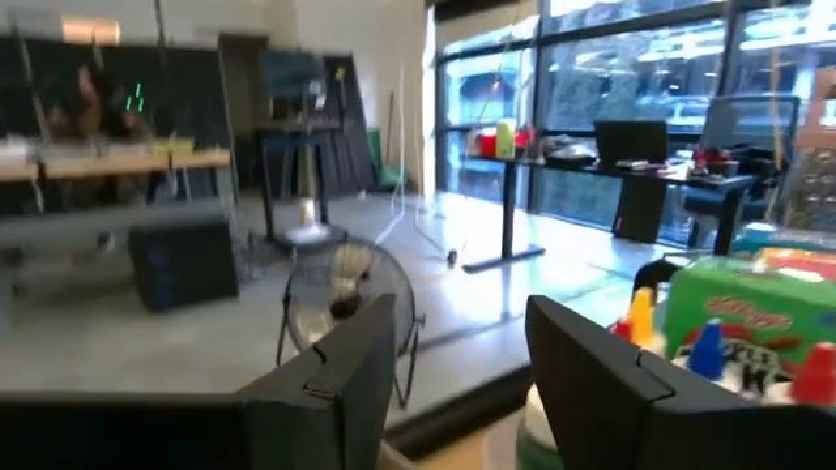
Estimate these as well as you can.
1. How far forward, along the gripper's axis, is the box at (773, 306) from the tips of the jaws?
About 87 mm along the axis.
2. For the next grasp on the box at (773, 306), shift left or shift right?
Right, as far as I can tell.
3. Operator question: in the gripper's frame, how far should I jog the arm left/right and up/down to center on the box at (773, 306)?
It's 164 mm to the right and 46 mm down.
